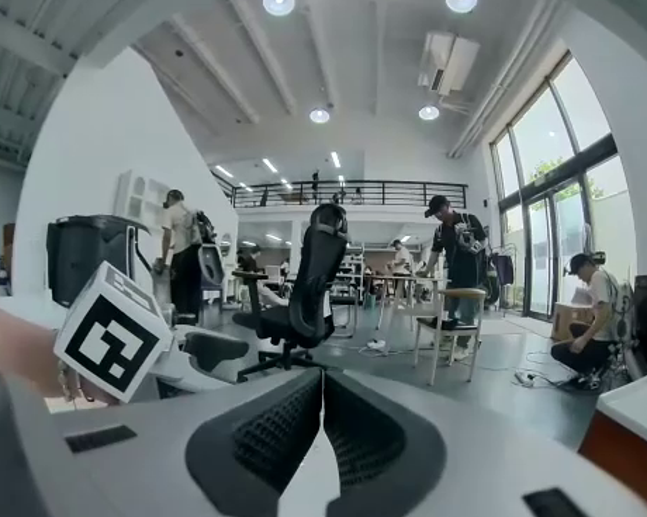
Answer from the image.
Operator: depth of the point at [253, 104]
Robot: From the lens, the point at [253, 104] is about 5.62 m away.
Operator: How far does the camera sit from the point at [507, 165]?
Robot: The point at [507, 165] is at a depth of 4.05 m.
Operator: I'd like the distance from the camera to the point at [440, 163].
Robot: The camera depth at the point at [440, 163] is 5.89 m.
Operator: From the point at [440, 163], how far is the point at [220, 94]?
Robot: The Euclidean distance from the point at [440, 163] to the point at [220, 94] measures 7.04 m.
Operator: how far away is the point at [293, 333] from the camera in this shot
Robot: The point at [293, 333] appears at a camera distance of 1.22 m.
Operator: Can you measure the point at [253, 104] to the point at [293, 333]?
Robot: The real-world distance between the point at [253, 104] and the point at [293, 333] is approximately 7.18 m.
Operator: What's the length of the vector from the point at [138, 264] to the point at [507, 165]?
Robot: Straight-line distance, the point at [138, 264] to the point at [507, 165]: 7.07 m.
